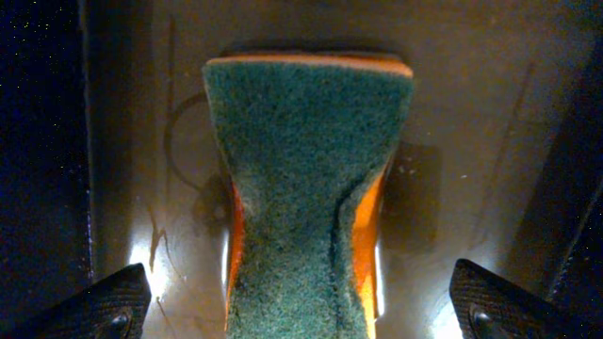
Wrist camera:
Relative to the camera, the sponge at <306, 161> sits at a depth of 3.2 inches.
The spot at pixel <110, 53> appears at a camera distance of 4.1 inches.
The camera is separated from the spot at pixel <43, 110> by 3.8 inches.
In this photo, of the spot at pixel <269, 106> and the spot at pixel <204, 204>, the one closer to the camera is the spot at pixel <269, 106>.
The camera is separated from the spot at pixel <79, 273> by 4.8 inches.
